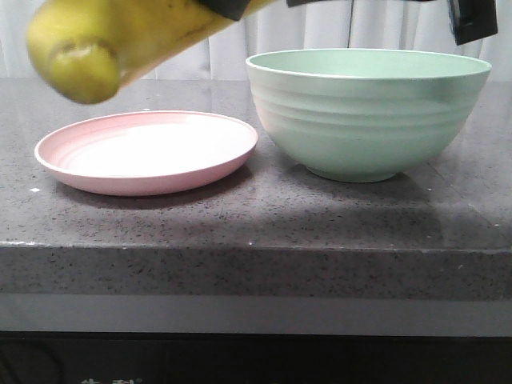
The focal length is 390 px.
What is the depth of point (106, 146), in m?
0.420
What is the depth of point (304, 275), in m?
0.257
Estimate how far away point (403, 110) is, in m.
0.262
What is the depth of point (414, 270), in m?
0.254
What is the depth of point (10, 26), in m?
0.799
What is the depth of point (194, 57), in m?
0.819
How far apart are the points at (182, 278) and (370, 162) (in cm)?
15.9
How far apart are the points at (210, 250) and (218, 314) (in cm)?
7.1
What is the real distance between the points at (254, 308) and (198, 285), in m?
0.055
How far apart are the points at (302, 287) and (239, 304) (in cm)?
5.7
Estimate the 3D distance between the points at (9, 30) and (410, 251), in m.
0.897
